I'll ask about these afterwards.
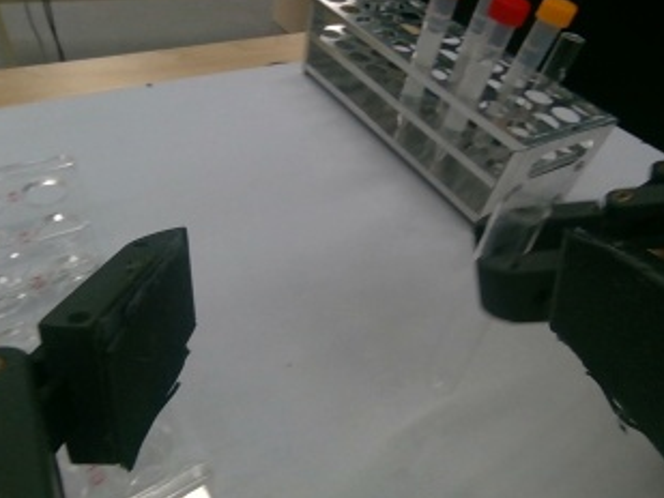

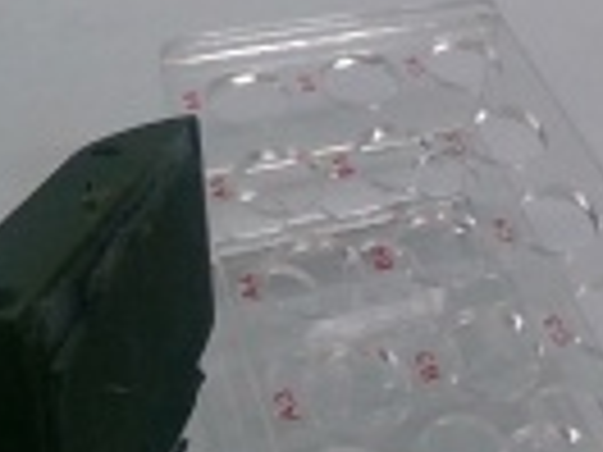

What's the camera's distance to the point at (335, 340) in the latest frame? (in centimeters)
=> 17.0 centimetres
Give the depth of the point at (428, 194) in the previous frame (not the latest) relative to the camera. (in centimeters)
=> 34.7 centimetres
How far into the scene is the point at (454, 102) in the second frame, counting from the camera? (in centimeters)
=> 20.9 centimetres
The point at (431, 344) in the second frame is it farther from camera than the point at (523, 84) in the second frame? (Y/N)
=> N
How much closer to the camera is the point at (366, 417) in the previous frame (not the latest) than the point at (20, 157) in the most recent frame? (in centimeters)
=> 7.3 centimetres
